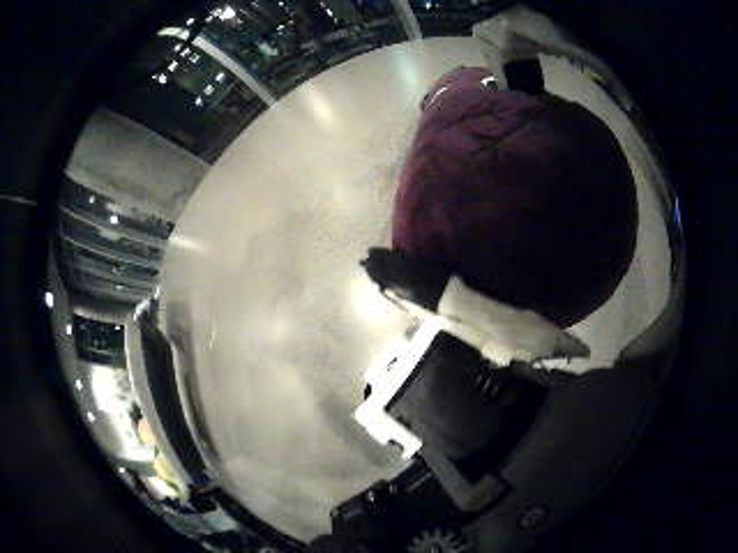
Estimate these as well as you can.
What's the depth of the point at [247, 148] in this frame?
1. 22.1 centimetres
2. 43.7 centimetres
1.

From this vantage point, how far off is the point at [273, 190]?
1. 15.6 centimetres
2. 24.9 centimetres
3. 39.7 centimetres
1.

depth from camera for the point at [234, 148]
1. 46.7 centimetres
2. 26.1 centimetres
2.

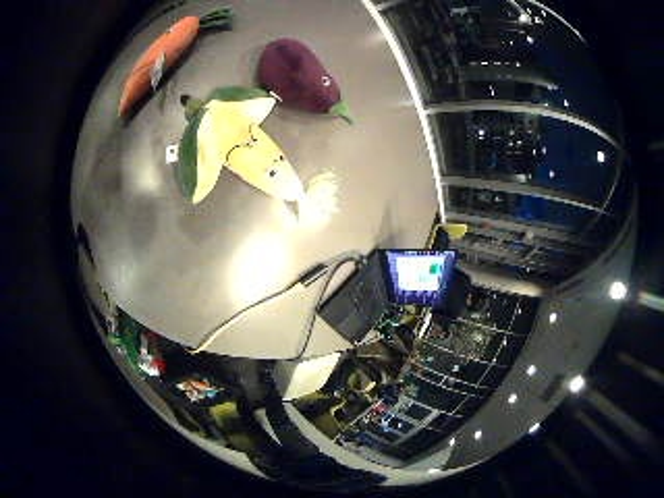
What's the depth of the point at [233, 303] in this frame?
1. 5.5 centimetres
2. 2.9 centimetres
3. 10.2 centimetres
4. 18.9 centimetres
4.

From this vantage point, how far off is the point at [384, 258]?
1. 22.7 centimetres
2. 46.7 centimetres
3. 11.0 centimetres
2.

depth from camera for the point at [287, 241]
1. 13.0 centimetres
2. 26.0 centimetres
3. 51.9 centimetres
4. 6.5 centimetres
2.

